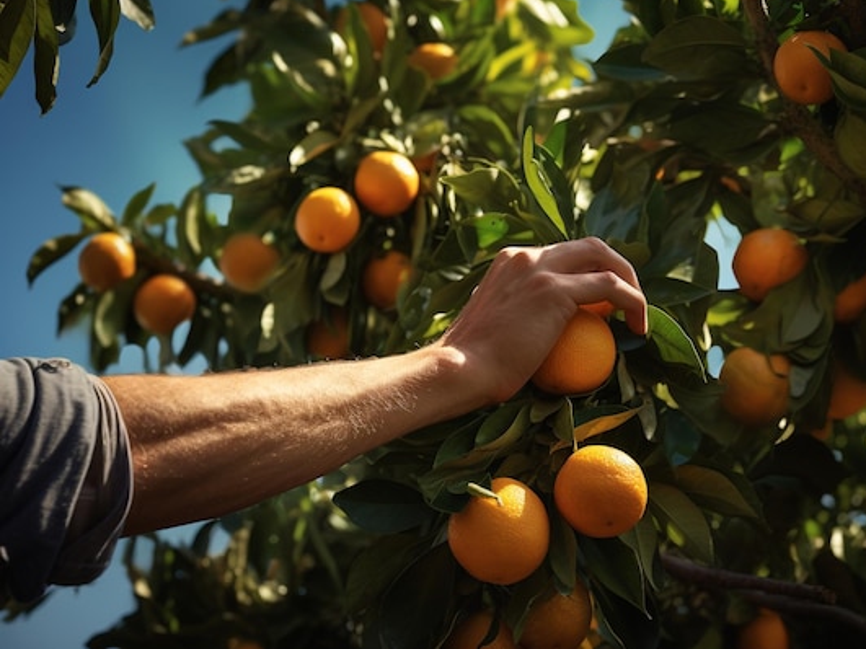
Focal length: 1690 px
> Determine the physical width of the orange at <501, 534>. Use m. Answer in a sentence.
In reality, the orange at <501, 534> is 0.08 m wide.
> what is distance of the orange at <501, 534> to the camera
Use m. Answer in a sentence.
The z-distance from the camera to the orange at <501, 534> is 1.24 m.
